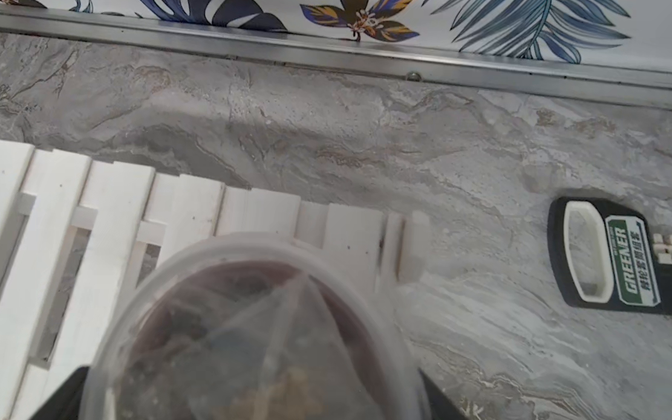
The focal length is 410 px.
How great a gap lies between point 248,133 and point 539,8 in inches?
12.60

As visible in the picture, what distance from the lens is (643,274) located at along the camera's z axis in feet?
1.427

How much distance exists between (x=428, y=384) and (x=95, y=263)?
0.130 metres

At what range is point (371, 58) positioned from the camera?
1.621 feet

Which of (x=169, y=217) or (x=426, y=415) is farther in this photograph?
(x=169, y=217)

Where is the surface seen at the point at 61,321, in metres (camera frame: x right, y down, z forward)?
(-0.114, 0.044, 0.155)

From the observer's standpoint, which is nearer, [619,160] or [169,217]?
[169,217]

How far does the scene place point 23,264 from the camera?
15.1 centimetres

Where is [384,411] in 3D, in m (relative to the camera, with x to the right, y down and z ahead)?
(0.008, 0.037, 0.090)

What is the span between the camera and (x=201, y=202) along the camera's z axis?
0.156 m

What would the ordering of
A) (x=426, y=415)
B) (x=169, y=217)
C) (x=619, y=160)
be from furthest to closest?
(x=619, y=160)
(x=169, y=217)
(x=426, y=415)

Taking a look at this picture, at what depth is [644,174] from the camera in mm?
470

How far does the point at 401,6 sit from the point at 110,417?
0.463 meters

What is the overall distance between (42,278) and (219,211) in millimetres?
79

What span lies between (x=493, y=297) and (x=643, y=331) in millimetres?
122

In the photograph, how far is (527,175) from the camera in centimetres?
46.3

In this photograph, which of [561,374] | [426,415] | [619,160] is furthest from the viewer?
[619,160]

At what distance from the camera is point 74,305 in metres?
0.151

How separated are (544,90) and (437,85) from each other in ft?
0.358

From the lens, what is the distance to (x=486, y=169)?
18.29 inches

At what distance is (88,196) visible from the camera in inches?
6.25

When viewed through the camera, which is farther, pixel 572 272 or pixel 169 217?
pixel 572 272

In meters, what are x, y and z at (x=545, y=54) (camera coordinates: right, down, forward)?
(0.227, -0.165, 0.497)
